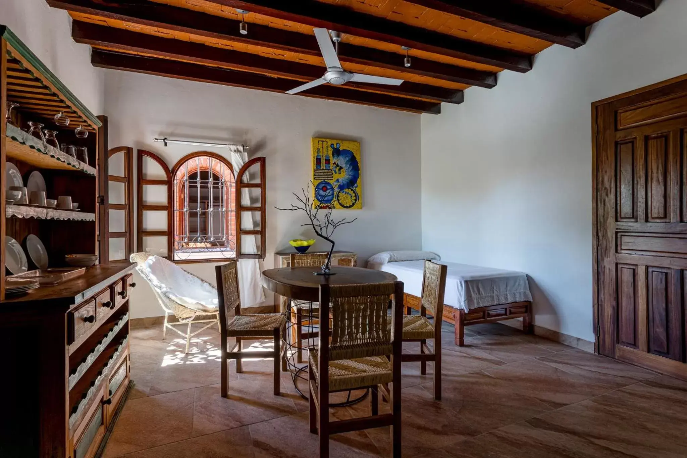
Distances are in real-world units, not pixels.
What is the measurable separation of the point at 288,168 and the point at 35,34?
9.48 feet

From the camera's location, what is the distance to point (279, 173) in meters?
4.88

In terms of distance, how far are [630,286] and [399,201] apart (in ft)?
10.3

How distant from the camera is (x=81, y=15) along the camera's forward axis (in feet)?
10.1

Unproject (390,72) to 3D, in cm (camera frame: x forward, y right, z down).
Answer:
(442, 57, -191)

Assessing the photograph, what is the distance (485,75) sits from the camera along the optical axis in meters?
4.34

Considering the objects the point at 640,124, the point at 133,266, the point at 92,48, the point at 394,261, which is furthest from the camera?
the point at 394,261

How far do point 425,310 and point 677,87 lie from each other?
100.0 inches

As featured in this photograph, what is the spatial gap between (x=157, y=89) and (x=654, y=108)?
4906 millimetres

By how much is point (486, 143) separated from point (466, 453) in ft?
12.0

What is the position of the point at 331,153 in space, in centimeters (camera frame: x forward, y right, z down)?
(514, -16, -106)

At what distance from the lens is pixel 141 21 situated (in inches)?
115

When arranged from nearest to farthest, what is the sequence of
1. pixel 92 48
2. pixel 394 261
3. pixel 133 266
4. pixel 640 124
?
1. pixel 133 266
2. pixel 640 124
3. pixel 92 48
4. pixel 394 261

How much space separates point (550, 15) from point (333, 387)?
3.53 meters

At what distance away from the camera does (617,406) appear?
2.37m

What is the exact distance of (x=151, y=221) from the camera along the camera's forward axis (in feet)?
14.0

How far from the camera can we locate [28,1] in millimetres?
2281

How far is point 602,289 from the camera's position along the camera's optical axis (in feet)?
10.8

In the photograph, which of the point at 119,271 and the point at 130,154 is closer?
the point at 119,271

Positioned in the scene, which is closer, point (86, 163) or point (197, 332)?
point (86, 163)

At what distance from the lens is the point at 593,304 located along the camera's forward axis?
338 centimetres

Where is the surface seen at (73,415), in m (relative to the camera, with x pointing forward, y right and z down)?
(1.52, -1.13, 0.78)

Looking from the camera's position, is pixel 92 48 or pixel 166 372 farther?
pixel 92 48
